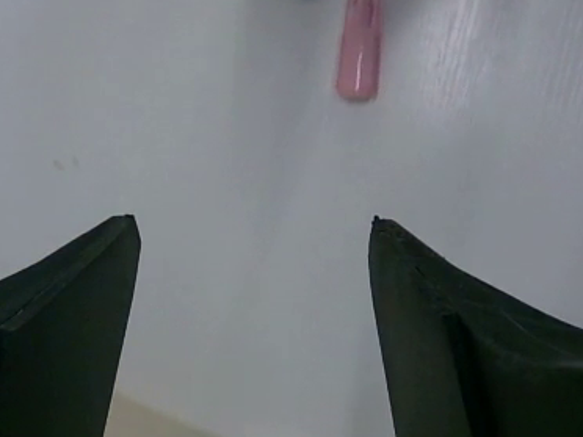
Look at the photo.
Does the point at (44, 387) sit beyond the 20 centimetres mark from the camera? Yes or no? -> No
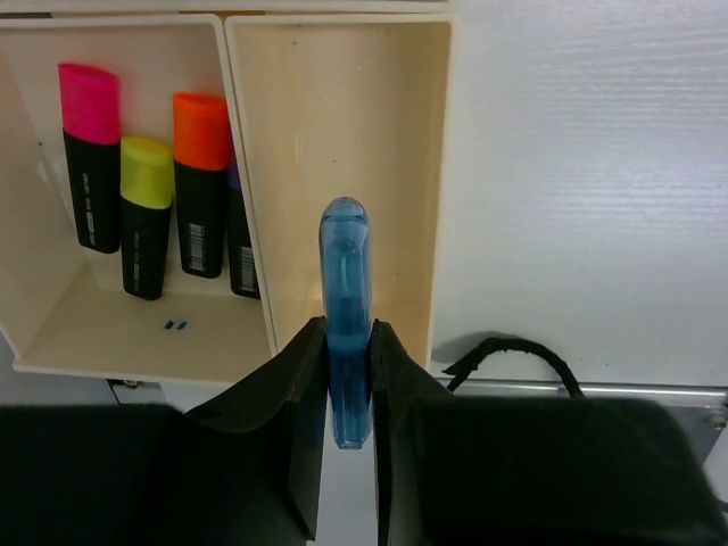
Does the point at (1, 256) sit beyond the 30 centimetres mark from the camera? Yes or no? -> No
